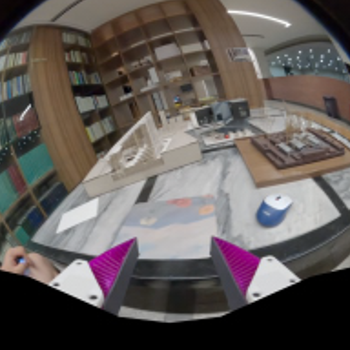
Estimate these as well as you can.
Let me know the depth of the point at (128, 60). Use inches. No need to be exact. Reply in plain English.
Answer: The distance between the lens and the point at (128, 60) is 106 inches.
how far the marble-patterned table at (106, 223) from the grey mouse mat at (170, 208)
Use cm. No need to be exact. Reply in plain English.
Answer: The marble-patterned table at (106, 223) and the grey mouse mat at (170, 208) are 21 centimeters apart.
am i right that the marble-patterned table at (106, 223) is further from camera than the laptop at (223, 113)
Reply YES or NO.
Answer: NO.
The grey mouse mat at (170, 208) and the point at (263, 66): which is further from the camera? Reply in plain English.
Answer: Looking at the grey mouse mat at (170, 208) and the point at (263, 66), the one further back is the point at (263, 66).
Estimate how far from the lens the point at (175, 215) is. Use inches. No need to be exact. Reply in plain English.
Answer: From where the picture was taken, the point at (175, 215) is about 16 inches away.
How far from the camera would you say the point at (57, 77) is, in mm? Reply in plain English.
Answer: The point at (57, 77) sits 1386 millimeters from the camera.
